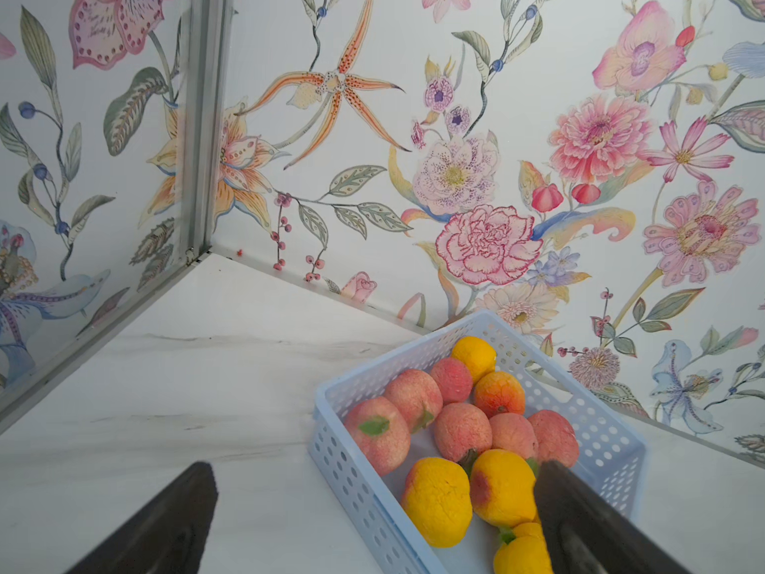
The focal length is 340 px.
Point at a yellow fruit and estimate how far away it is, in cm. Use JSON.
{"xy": [436, 499], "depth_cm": 28.1}
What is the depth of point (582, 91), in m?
0.423
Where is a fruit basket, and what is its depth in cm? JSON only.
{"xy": [426, 572], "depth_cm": 21.8}
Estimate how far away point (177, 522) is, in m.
0.078
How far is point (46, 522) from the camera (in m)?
0.230
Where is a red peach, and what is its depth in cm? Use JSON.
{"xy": [376, 425], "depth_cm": 30.8}
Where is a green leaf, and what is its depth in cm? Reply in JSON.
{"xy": [127, 108], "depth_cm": 35.6}
